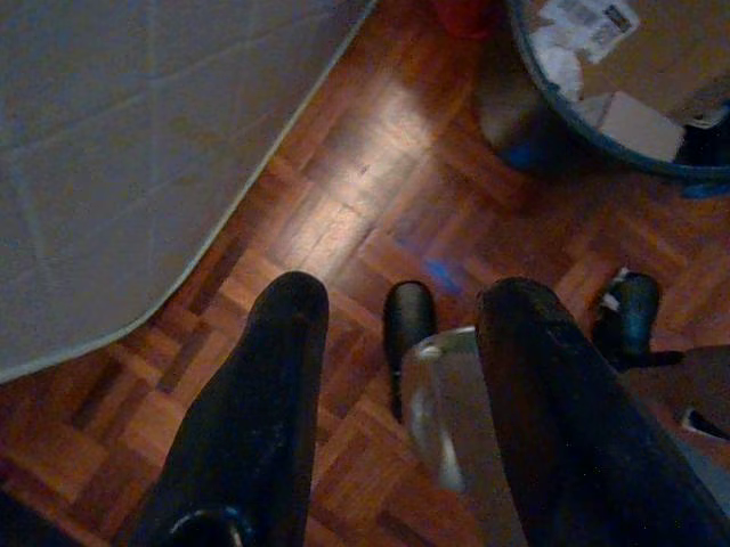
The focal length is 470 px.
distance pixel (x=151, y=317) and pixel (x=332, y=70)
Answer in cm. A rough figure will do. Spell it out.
forty-two centimetres
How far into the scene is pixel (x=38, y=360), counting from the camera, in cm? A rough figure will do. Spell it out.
forty-five centimetres
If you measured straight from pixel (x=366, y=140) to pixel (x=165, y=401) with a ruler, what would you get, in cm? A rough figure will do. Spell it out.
forty-six centimetres
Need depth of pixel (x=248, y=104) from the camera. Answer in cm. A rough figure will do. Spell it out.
forty-eight centimetres
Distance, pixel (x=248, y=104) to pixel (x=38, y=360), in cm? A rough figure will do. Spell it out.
thirty-three centimetres
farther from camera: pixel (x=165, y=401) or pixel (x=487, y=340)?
pixel (x=165, y=401)
